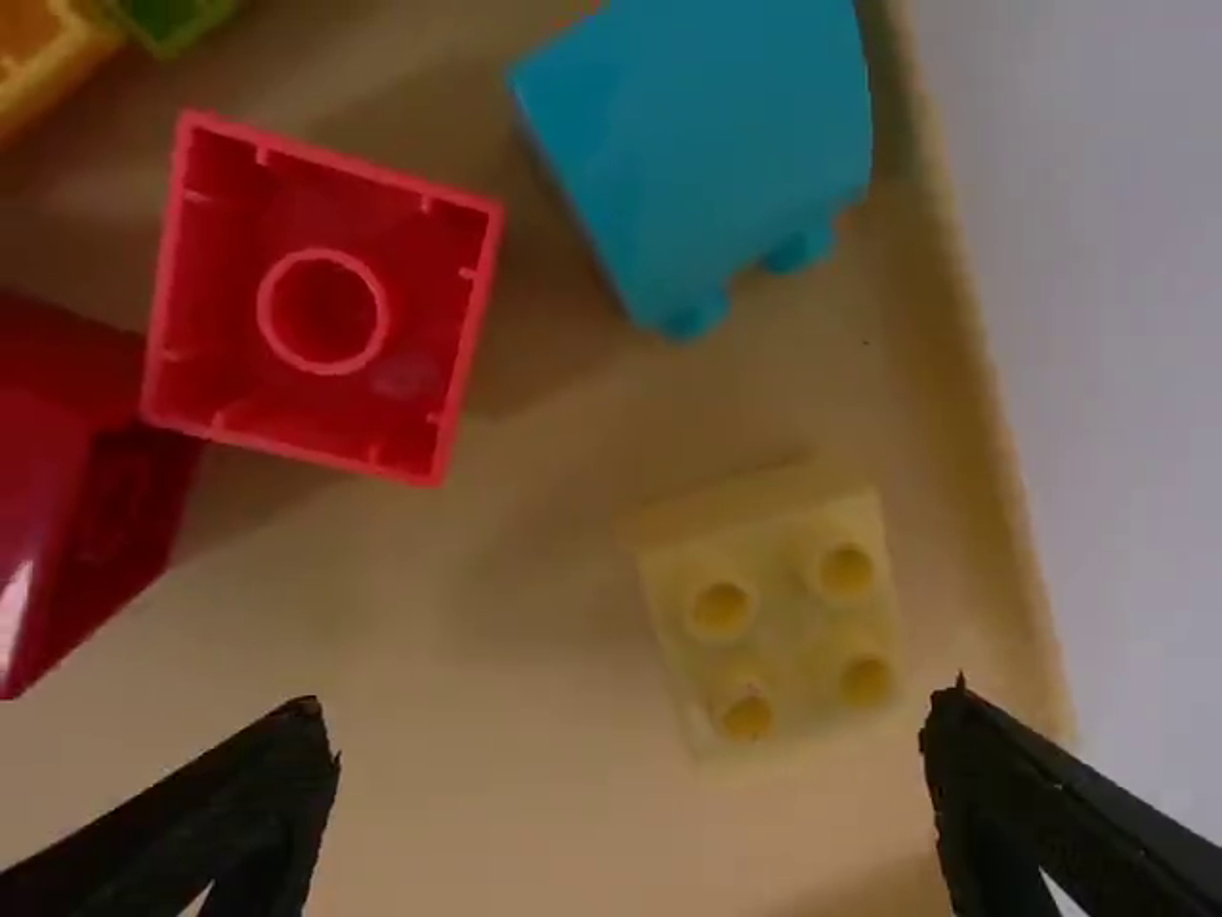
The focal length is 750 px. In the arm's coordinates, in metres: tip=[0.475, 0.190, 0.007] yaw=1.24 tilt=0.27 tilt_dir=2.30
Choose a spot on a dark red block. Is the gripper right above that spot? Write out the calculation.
Dark red block: at (60, 495)
Going straight down, the gripper lands at: (610, 650)
Error right in the image ≈ -0.058 m
Error up in the image ≈ 0.035 m
Image right, in the arm's axes = (cos(yaw), sin(yaw)) = (cos(1.24), sin(1.24)) = (0.325, 0.946)
Image up, in the arm's axes = (-sin(yaw), cos(yaw)) = (-0.946, 0.325)
Move = error right · image right + error up · image up = -0.058 · (0.325, 0.946) + 0.035 · (-0.946, 0.325) = (-0.052, -0.043) m
New position = tip + move = (0.475, 0.190) + (-0.052, -0.043) = (0.423, 0.147) m
Length of the move = √((-0.052)² + (-0.043)²) = 0.067 m
Lined up (within 0.02 m)? 0.067 ≥ 0.02, so no
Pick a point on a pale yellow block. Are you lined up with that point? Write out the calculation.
Pale yellow block: at (776, 619)
Going straight down, the gripper lands at: (610, 650)
Error right in the image ≈ 0.020 m
Error up in the image ≈ 0.012 m
Image right, in the arm's axes = (cos(yaw), sin(yaw)) = (cos(1.24), sin(1.24)) = (0.325, 0.946)
Image up, in the arm's axes = (-sin(yaw), cos(yaw)) = (-0.946, 0.325)
Move = error right · image right + error up · image up = 0.020 · (0.325, 0.946) + 0.012 · (-0.946, 0.325) = (-0.005, 0.023) m
New position = tip + move = (0.475, 0.190) + (-0.005, 0.023) = (0.470, 0.213) m
Length of the move = √((-0.005)² + 0.023²) = 0.024 m
Lined up (within 0.02 m)? 0.024 ≥ 0.02, so no
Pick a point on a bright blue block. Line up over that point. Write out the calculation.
Bright blue block: at (695, 146)
Going straight down, the gripper lands at: (610, 650)
Error right in the image ≈ 0.006 m
Error up in the image ≈ 0.069 m
Image right, in the arm's axes = (cos(yaw), sin(yaw)) = (cos(1.24), sin(1.24)) = (0.325, 0.946)
Image up, in the arm's axes = (-sin(yaw), cos(yaw)) = (-0.946, 0.325)
Move = error right · image right + error up · image up = 0.006 · (0.325, 0.946) + 0.069 · (-0.946, 0.325) = (-0.063, 0.028) m
New position = tip + move = (0.475, 0.190) + (-0.063, 0.028) = (0.412, 0.218) m
Length of the move = √((-0.063)² + 0.028²) = 0.069 m
Already lined up (within 0.02 m)? 0.069 ≥ 0.02, so no
